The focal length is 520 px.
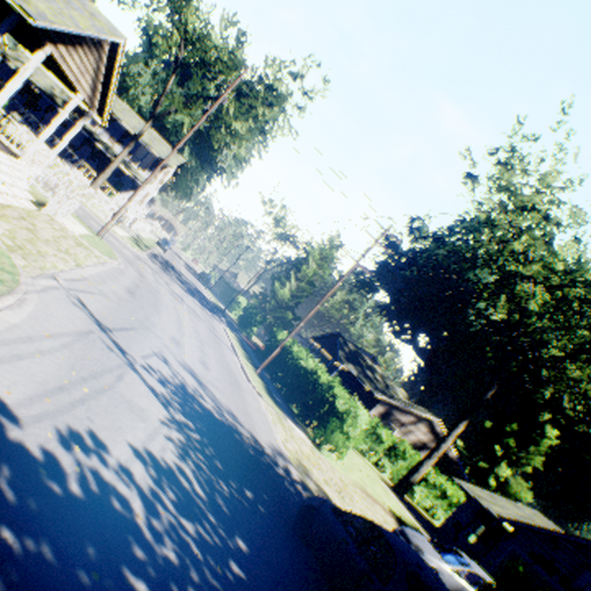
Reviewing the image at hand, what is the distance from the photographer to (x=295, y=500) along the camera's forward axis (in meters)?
13.8

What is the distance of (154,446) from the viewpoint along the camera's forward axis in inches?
357

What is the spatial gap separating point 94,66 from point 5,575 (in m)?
17.8

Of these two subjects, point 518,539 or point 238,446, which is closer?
point 238,446

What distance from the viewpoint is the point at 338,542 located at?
401 inches

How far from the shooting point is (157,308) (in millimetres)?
22889

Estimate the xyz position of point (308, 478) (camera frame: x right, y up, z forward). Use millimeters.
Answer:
(308, -6003, 17419)

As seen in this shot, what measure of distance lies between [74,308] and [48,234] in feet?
20.0

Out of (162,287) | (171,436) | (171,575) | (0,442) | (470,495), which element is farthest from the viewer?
(470,495)

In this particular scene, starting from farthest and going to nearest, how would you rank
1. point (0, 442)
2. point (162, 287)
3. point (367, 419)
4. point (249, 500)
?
point (162, 287) > point (367, 419) > point (249, 500) > point (0, 442)

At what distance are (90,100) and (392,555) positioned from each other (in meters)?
18.9

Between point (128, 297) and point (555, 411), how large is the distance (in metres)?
61.7

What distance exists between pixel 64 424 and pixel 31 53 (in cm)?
1869

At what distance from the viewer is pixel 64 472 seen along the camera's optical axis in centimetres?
603

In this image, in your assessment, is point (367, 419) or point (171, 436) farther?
point (367, 419)

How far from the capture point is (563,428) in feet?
222

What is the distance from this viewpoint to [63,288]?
42.1 ft

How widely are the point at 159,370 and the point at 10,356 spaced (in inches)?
255

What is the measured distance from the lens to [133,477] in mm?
7408

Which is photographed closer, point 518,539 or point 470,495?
point 518,539

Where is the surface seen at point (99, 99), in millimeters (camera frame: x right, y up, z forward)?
(-8141, 8094, 20572)

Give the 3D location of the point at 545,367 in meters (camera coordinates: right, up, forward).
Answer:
(16.35, -4.80, 37.89)

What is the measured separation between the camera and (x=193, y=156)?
72591 millimetres
